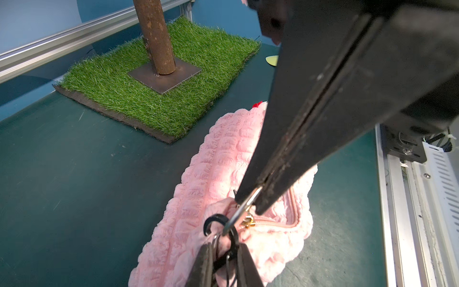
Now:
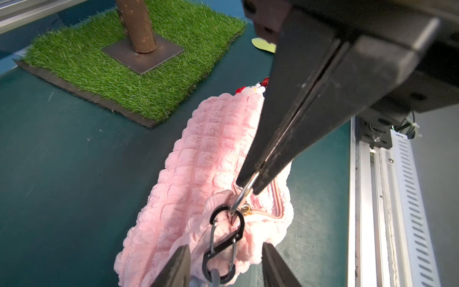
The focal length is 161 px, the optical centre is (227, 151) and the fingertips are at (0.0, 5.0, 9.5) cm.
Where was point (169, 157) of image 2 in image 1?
[186, 172]
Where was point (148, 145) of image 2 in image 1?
[166, 160]
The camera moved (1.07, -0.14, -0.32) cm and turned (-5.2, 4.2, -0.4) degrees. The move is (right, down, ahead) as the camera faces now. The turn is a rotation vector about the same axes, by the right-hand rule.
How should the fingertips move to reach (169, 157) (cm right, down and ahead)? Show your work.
In image 1: (186, 172)
Lens distortion: small
Corrected for the turn = (186, 172) rotated by (5.2, -4.2, 0.4) degrees = (173, 157)
Disparity in x = 173 - 169 = 4 px, too small to triangulate
Depth ≈ 19.0 cm
Right of the camera = (x - centre x) × depth / focal length = (169 - 227) × 19.0 / 161 = -6.8 cm
Down from the camera = (y - centre y) × depth / focal length = (157 - 151) × 19.0 / 161 = 0.7 cm
From the fingertips = (right, down, depth) - fingertips = (-6.8, 0.7, 19.0) - (0.0, 5.0, 9.5) = (-6.8, -4.3, 9.5) cm
Between the fingers? no
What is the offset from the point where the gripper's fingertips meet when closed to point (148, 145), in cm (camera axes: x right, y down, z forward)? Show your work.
In image 1: (166, 160)
Lens distortion: small
Corrected for the turn = (166, 160) rotated by (5.2, -4.2, 0.4) degrees = (152, 145)
Disparity in x = 152 - 148 = 4 px, too small to triangulate
Depth ≈ 27.0 cm
Right of the camera = (x - centre x) × depth / focal length = (148 - 227) × 27.0 / 161 = -13.2 cm
Down from the camera = (y - centre y) × depth / focal length = (145 - 151) × 27.0 / 161 = -1.0 cm
From the fingertips = (right, down, depth) - fingertips = (-13.2, -1.0, 27.0) - (0.0, 5.0, 9.5) = (-13.2, -6.0, 17.5) cm
Between the fingers? no
